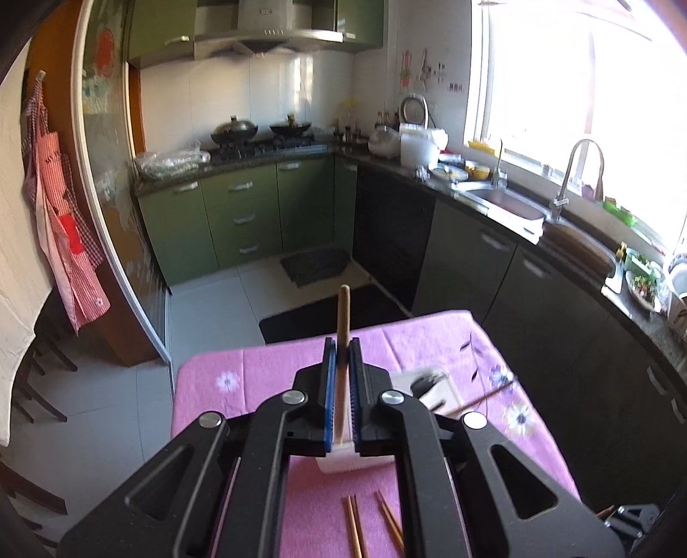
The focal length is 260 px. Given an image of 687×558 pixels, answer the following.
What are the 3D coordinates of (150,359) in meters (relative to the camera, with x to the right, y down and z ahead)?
(-1.046, 0.425, 1.134)

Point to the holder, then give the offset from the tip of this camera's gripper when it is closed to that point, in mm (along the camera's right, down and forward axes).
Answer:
(446, 391), offset (177, 148, 256)

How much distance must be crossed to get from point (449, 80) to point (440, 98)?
14.9cm

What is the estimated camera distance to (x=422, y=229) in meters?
1.143

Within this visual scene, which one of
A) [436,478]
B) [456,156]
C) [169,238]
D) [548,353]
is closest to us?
[436,478]

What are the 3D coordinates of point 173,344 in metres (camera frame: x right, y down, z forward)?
(-0.966, 0.360, 1.277)

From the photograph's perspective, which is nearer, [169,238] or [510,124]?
[510,124]

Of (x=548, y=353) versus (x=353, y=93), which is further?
(x=353, y=93)

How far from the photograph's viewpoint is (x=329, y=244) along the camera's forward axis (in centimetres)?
204.6

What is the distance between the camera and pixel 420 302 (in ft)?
4.348

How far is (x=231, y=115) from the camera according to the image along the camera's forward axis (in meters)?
1.544

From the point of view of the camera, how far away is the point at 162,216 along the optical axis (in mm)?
1282

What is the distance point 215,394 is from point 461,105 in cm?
177.5

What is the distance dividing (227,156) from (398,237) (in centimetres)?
118.4

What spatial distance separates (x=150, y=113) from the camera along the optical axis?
3.997ft

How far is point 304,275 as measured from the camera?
70.59 inches

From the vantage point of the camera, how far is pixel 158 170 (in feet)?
3.812

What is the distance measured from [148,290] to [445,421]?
154.4cm
